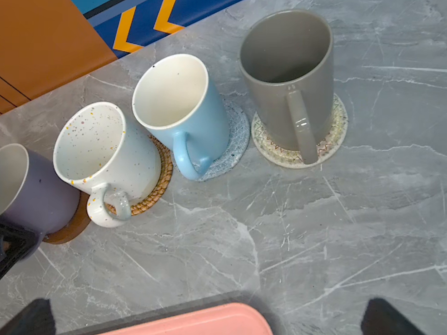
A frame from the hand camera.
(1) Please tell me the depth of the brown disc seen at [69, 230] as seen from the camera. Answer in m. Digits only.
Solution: 0.392
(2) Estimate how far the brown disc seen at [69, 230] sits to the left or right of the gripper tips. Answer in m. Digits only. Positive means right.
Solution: -0.178
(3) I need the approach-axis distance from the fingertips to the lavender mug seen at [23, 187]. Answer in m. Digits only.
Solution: 0.207
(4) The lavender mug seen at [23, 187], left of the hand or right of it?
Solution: left
